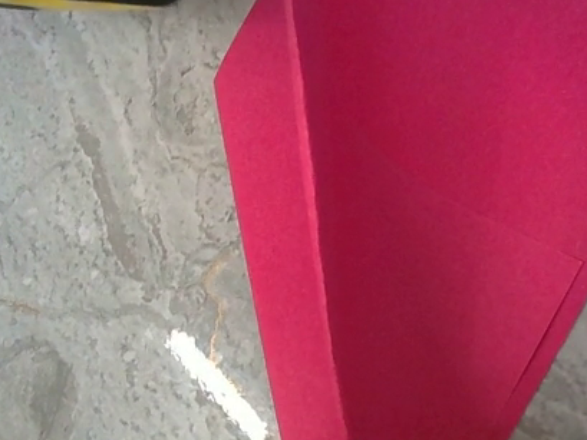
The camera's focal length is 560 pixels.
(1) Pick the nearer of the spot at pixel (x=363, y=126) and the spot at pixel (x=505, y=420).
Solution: the spot at pixel (x=505, y=420)
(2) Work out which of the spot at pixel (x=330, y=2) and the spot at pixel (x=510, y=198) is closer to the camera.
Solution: the spot at pixel (x=510, y=198)
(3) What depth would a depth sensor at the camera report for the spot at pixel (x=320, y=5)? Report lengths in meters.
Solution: 0.129 m
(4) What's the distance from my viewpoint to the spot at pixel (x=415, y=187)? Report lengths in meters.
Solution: 0.111 m
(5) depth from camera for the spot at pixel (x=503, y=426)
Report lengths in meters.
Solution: 0.095 m
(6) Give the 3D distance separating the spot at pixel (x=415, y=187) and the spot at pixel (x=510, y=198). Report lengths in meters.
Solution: 0.018 m
